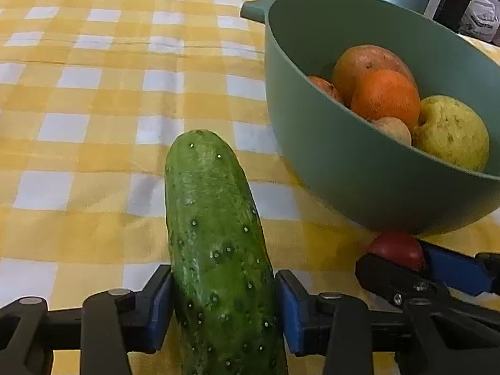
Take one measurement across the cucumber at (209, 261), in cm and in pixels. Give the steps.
True size ≈ 3.4 cm
Edge pixels: (171, 267), (267, 254)
Size in the image = √((267 - 171)² + (267 - 254)²) = 97 px
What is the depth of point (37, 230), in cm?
18.7
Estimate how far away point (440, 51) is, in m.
0.283
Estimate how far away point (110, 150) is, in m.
0.234
